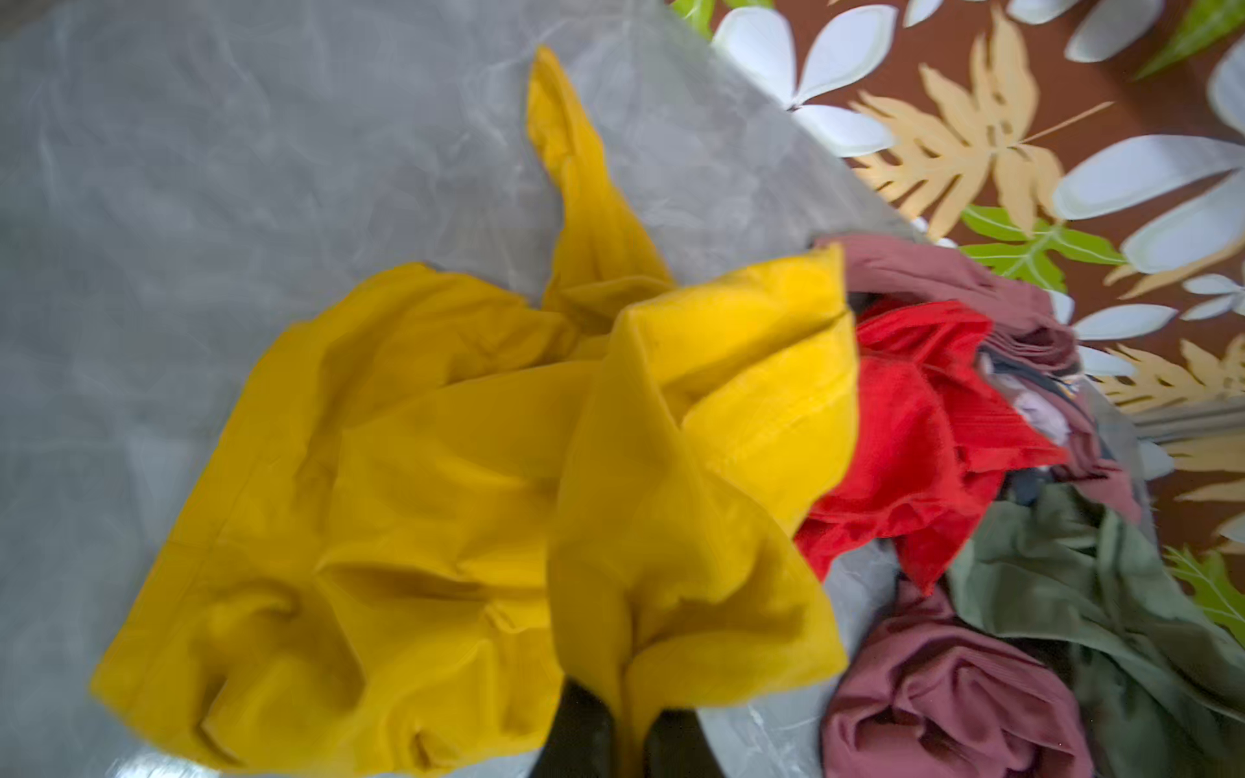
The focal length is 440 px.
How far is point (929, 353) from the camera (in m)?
0.315
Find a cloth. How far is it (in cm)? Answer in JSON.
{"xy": [334, 585], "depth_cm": 19.2}
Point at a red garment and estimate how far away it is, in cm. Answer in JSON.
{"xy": [944, 436], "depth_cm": 23.2}
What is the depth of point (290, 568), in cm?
19.6
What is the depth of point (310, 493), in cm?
20.7
